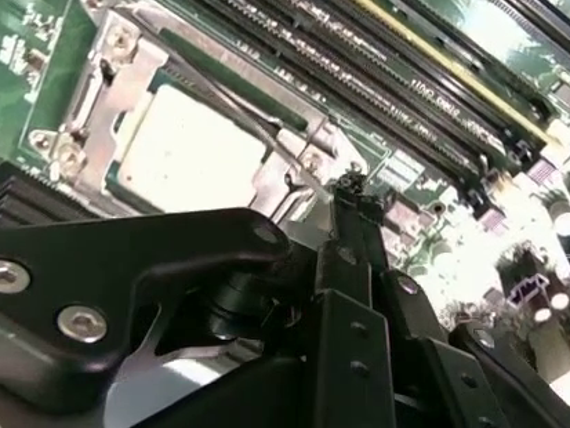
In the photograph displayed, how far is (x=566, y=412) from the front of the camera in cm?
9.8

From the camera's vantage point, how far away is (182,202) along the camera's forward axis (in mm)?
191

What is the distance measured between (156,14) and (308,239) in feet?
0.275

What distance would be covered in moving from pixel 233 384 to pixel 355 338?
2.2cm

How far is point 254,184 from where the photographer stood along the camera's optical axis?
7.24 inches

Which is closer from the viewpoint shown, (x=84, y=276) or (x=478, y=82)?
(x=84, y=276)

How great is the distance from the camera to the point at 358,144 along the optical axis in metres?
0.178

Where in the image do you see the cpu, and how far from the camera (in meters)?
(189, 148), 0.180 meters

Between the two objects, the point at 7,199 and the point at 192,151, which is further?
the point at 7,199

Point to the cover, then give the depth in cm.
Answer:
[280,184], 18.3 cm

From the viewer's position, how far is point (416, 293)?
0.123 meters

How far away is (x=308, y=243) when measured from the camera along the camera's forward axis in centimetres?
13.3

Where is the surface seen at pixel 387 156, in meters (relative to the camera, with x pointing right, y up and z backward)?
(0.033, 0.019, -0.179)

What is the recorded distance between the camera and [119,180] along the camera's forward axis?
191 mm

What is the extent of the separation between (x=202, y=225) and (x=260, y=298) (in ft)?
0.061

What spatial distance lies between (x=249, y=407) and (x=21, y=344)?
30 millimetres

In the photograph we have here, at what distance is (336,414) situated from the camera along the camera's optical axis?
7.0 centimetres

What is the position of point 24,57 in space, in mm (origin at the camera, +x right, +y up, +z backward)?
(-84, 50, -181)

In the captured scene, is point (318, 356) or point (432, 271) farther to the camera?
point (432, 271)
